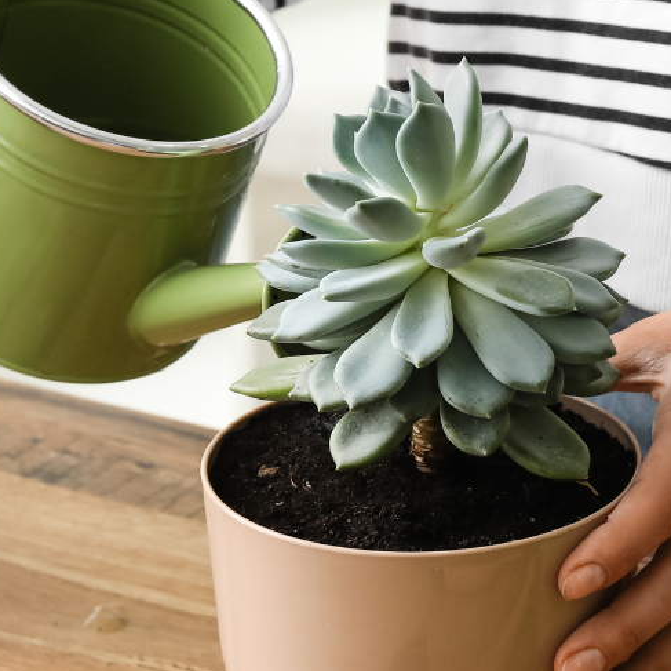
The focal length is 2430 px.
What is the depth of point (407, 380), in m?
0.711
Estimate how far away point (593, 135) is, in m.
1.106
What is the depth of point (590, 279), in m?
0.724
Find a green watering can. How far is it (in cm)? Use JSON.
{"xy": [93, 153], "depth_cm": 78.0}
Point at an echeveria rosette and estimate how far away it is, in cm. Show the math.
Position in the image: (440, 290)
Opposite edges: (371, 99), (531, 471)
Apparent size = √((531 - 371)² + (471 - 99)²) = 405 px
True size ≈ 11.9 cm
Depth = focal length × true size / apparent size = 2430 × 11.9 / 405 = 71.4 cm
